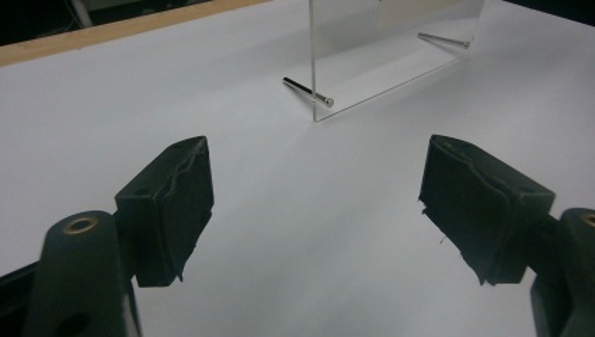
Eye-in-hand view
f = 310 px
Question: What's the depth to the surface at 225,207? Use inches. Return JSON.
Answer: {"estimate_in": 8.0}

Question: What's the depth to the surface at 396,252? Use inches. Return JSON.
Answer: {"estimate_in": 7.3}

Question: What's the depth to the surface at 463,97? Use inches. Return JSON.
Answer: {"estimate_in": 12.2}

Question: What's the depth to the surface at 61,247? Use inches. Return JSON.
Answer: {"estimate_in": 2.4}

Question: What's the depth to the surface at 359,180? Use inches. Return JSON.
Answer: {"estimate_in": 8.9}

